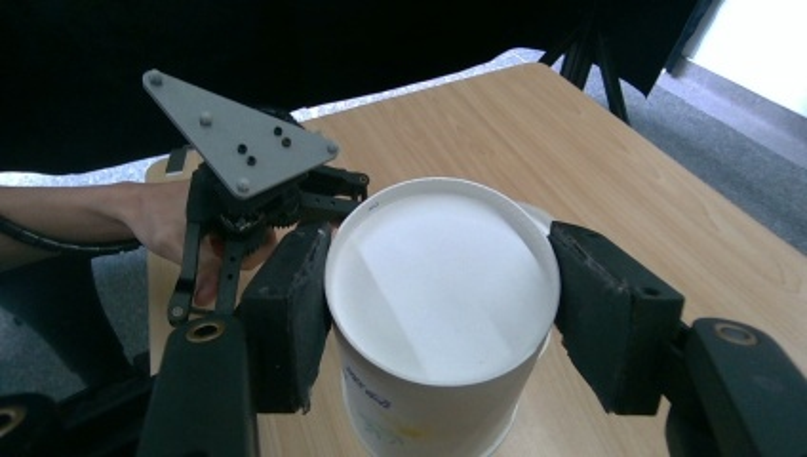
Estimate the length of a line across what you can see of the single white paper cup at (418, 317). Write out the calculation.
Actual size: about 4.3 cm
Endpoints: (334, 317), (554, 317)
Size in the image = 554 - 334 = 220 px
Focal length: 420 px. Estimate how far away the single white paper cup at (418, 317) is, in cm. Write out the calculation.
Distance = focal length * actual size / size in the image = 420 * 4.3 / 220 = 8.2 cm
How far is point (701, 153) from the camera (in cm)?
142.1
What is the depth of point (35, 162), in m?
1.145
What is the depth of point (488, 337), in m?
0.079
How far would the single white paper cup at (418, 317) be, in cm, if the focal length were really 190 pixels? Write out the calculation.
Distance = focal length * actual size / size in the image = 190 * 4.3 / 220 = 3.7 cm
